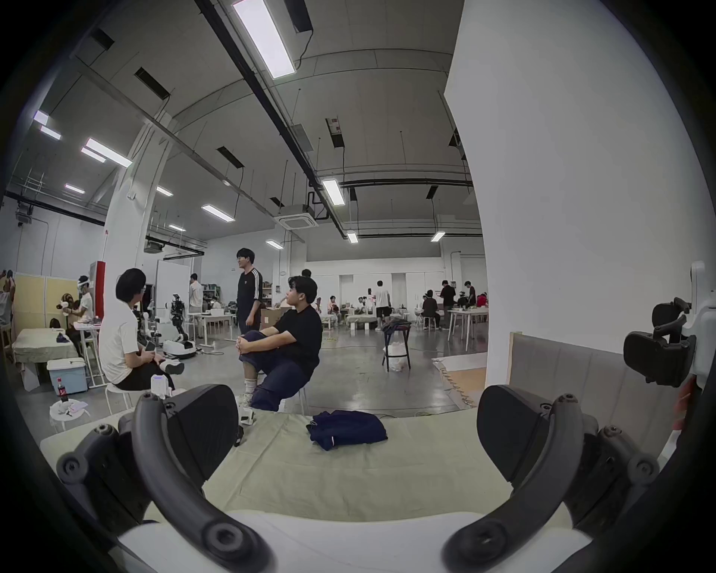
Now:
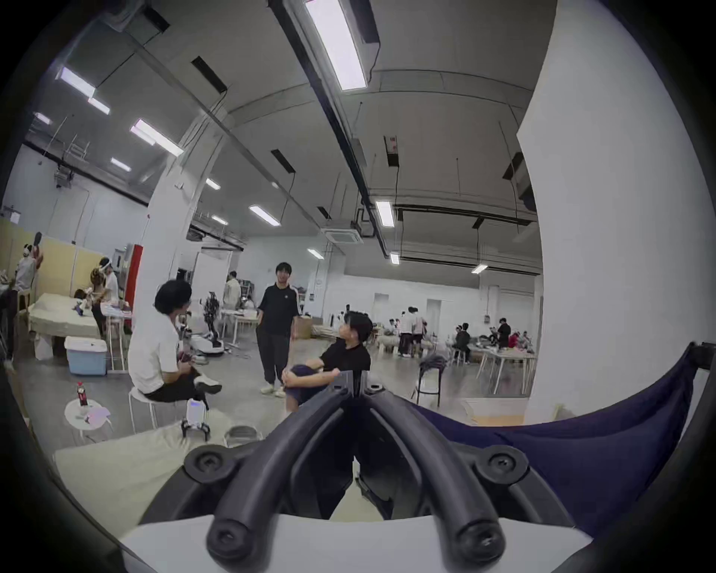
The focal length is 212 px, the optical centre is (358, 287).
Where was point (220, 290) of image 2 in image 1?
[185, 294]
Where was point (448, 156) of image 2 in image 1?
[391, 129]
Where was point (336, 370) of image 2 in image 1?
[286, 332]
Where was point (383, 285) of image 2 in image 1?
[346, 266]
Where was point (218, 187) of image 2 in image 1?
[171, 194]
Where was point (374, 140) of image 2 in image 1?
[316, 123]
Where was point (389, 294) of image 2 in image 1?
[353, 274]
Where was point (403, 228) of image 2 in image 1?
[358, 207]
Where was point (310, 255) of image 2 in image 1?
[269, 247]
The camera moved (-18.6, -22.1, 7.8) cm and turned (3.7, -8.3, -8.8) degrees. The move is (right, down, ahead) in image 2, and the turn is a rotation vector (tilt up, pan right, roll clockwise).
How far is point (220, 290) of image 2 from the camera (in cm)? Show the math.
In image 1: (185, 294)
Lens distortion: too large to triangulate
Depth by eye: about 471.9 cm
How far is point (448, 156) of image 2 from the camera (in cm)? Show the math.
In image 1: (391, 129)
Lens distortion: too large to triangulate
Depth by eye: about 445.8 cm
